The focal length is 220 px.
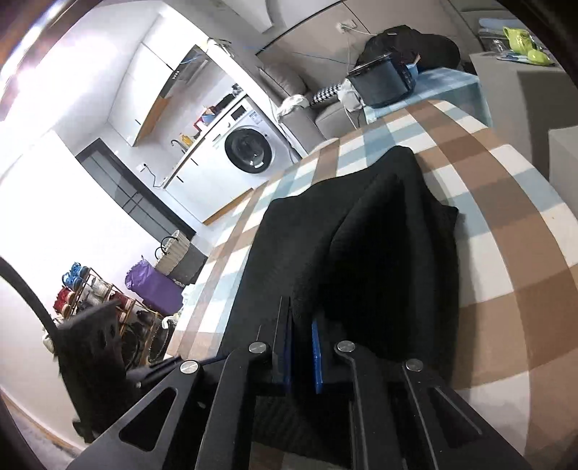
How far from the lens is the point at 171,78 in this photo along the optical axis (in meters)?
1.71

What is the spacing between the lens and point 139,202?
2.60 metres

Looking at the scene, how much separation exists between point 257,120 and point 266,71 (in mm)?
540

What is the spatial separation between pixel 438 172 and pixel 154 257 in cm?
245.3

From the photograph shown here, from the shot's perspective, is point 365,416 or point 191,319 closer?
point 365,416

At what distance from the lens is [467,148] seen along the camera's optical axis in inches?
8.28

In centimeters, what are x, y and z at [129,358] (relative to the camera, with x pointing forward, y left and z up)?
(119.9, 133.2, -86.2)

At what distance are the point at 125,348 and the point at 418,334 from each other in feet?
6.52

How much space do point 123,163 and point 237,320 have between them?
3.58 m

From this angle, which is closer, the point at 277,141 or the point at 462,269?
the point at 462,269

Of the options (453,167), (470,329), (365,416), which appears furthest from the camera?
(453,167)

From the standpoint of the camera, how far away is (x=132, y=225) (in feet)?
6.09

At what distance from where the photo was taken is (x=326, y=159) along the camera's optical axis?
471mm

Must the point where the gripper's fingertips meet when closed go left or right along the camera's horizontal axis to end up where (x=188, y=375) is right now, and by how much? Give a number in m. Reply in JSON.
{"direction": "left", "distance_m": 0.038}

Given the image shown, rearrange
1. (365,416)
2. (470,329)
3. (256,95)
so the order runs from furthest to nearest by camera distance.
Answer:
(256,95)
(470,329)
(365,416)

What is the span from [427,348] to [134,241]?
2.50 metres

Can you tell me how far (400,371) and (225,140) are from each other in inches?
97.78

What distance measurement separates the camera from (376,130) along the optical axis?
1.357ft

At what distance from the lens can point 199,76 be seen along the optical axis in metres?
2.03

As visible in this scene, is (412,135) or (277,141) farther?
(277,141)

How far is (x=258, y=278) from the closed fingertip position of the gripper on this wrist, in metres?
0.17

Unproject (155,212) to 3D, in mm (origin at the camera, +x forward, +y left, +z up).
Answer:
(2826, 2170, 558)

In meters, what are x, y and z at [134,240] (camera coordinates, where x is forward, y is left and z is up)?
(1.849, 1.722, 0.089)

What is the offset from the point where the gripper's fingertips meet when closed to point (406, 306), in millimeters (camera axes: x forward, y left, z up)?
(9, -75, -4)

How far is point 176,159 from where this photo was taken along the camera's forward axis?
9.937ft

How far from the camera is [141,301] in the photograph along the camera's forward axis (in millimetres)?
1636

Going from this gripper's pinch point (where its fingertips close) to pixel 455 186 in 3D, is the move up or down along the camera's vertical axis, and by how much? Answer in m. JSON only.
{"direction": "up", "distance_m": 0.109}
